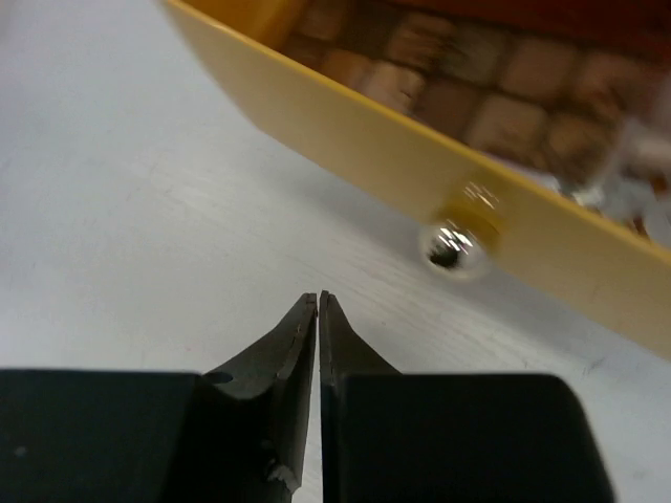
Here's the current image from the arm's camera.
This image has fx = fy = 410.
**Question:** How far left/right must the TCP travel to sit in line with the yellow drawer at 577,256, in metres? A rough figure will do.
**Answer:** Estimate: 0.07 m to the right.

